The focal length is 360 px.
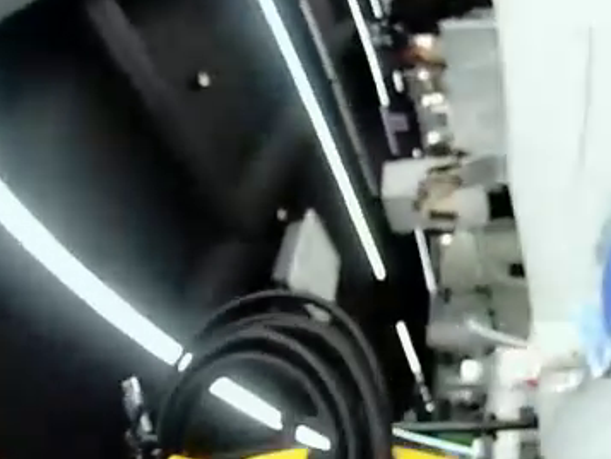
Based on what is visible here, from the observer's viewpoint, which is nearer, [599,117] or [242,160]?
[599,117]

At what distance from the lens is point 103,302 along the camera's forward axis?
1.977 metres

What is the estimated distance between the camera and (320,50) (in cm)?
452.6

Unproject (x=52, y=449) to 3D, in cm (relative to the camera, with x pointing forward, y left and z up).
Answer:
(158.7, 169.3, -129.2)

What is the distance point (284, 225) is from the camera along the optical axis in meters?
3.765

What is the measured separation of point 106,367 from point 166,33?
263.2cm

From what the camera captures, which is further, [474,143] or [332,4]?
[332,4]

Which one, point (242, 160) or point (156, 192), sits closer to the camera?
point (156, 192)

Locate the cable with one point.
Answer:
(288,401)

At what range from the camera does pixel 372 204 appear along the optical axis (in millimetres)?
4918

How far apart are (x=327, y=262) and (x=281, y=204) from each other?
31.53 inches

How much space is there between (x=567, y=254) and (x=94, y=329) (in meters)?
2.506

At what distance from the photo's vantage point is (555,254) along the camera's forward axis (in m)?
0.533

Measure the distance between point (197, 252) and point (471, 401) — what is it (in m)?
3.941

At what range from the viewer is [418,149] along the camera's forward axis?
13.211 ft

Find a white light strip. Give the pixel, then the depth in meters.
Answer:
(31, 223), 1.590 meters

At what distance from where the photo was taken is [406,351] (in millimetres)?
4905

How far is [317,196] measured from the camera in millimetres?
4280

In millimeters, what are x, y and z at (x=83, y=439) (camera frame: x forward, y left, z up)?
(1802, 1553, -1308)
